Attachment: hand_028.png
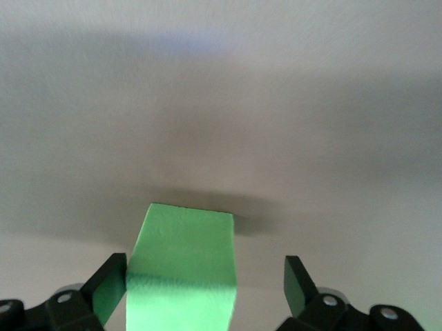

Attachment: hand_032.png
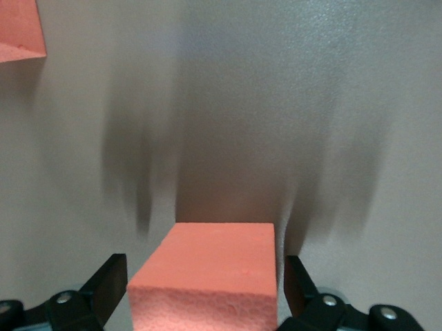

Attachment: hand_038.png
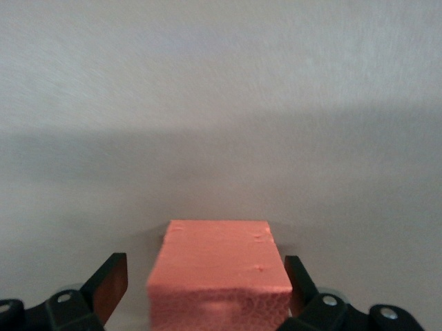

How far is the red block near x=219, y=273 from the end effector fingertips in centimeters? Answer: 4.9
